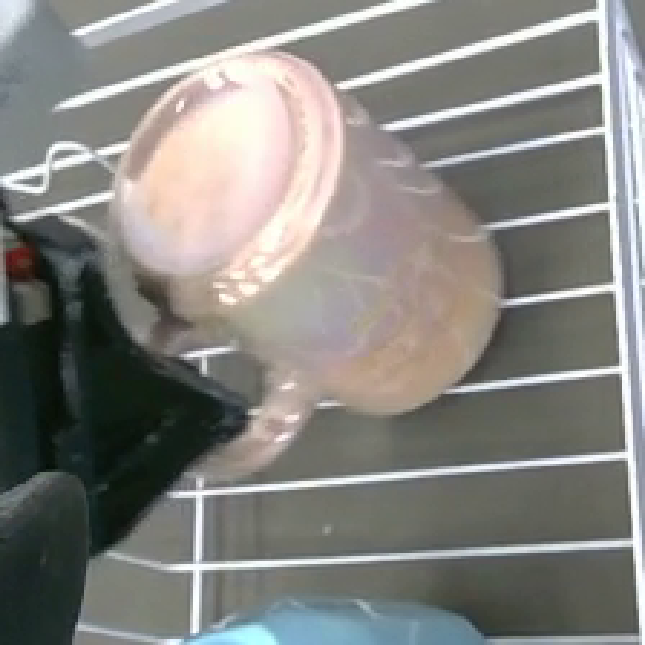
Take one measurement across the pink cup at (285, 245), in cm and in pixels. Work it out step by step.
Physical size ≈ 9.7 cm
Endpoints: (150, 300), (443, 181)
Size in pixels = √((443 − 150)² + (300 − 181)²) = 316 px
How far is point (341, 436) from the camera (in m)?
0.453
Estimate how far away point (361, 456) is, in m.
0.447
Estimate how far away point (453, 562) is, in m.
0.419
